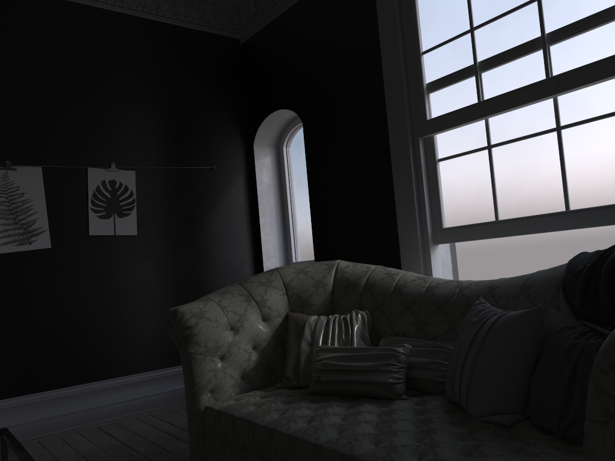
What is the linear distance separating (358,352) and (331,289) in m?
0.67

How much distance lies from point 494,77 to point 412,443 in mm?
2201

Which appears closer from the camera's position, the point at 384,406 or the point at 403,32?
the point at 384,406

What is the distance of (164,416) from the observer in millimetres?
4314

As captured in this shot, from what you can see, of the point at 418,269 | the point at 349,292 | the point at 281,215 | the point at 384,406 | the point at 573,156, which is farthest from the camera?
the point at 281,215

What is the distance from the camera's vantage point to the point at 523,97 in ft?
9.71

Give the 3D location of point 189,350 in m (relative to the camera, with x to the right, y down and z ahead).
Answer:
(-0.65, 0.60, 2.91)

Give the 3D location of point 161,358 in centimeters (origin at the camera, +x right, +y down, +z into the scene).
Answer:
(-128, 104, 470)

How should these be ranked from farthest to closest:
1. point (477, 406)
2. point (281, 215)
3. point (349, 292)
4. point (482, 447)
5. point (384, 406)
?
1. point (281, 215)
2. point (349, 292)
3. point (384, 406)
4. point (477, 406)
5. point (482, 447)

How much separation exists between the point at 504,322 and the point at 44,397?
3.55 m

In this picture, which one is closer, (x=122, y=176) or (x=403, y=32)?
(x=403, y=32)

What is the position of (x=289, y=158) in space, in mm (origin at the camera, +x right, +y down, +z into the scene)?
(-189, -849, 5486)

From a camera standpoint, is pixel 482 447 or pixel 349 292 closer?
pixel 482 447

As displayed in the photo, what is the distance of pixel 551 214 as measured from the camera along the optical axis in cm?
292

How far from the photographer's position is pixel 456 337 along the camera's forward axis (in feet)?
8.66

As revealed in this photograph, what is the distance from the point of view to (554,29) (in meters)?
2.84

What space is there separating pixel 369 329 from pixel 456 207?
3.34 ft

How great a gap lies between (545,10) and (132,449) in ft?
12.0

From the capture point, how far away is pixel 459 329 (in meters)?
2.63

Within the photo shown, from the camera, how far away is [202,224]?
5.06 m

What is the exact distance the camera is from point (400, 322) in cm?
293

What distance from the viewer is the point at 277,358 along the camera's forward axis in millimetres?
3160

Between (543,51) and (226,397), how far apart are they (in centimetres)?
255
